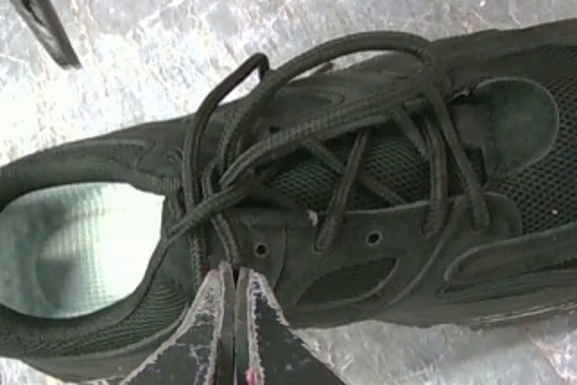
Figure out the distance from the fingertips to the shoe at (495, 174). Roughly is fine. Roughly 9 cm.
